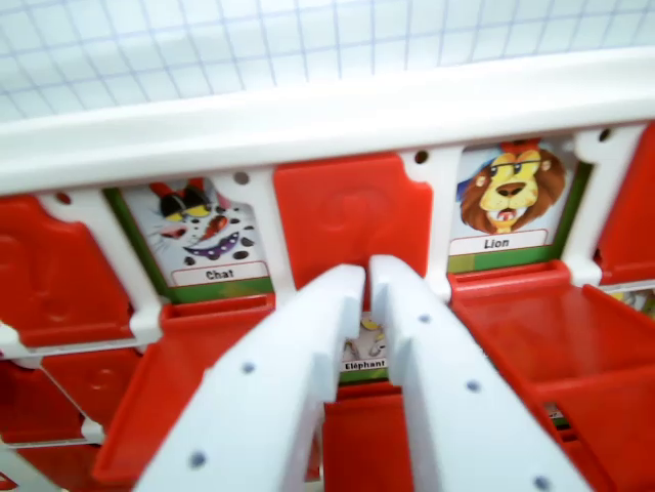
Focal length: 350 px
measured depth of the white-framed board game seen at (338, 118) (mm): 55
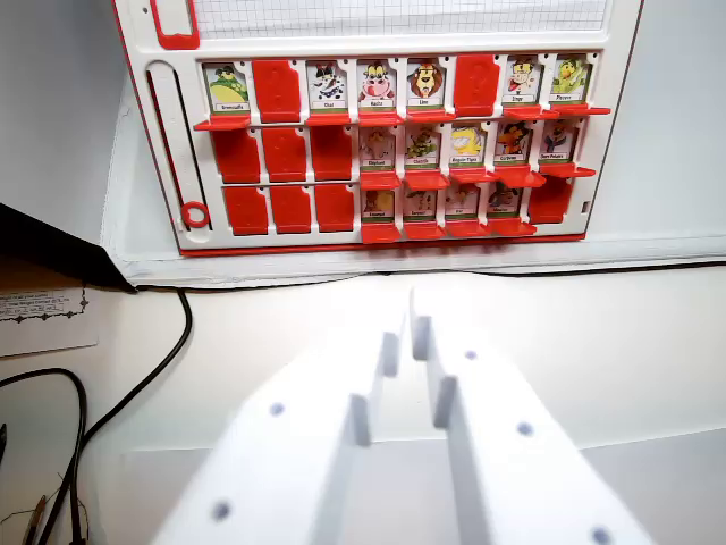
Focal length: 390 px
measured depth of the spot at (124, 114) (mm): 345
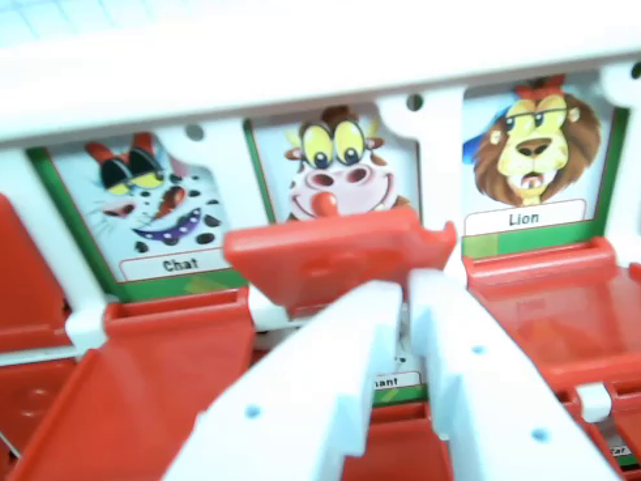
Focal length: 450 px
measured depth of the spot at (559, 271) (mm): 75
